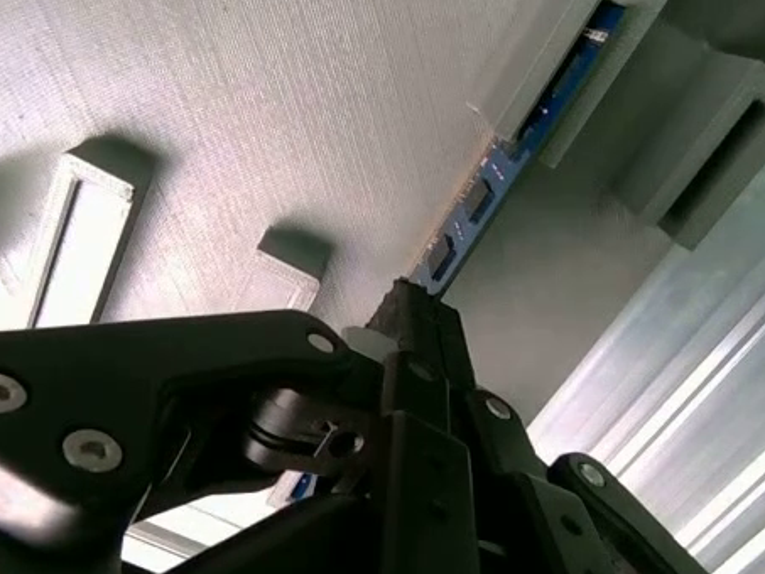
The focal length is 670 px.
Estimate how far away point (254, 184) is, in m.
0.161
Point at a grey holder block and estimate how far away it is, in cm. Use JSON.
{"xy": [738, 108], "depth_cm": 12.6}
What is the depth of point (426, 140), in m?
0.154
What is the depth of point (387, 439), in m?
0.096
